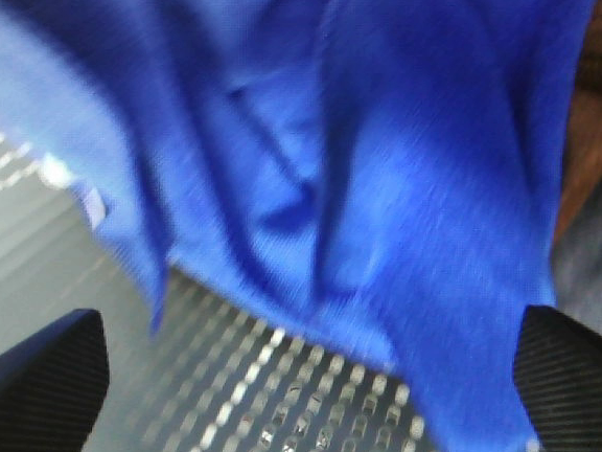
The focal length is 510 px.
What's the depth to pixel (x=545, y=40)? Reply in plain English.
The range from the camera to pixel (x=545, y=40) is 14.8 cm.
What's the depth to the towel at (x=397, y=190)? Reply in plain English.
The range from the camera to the towel at (x=397, y=190) is 16.0 cm.
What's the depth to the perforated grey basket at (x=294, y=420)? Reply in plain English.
The range from the camera to the perforated grey basket at (x=294, y=420) is 22.2 cm.
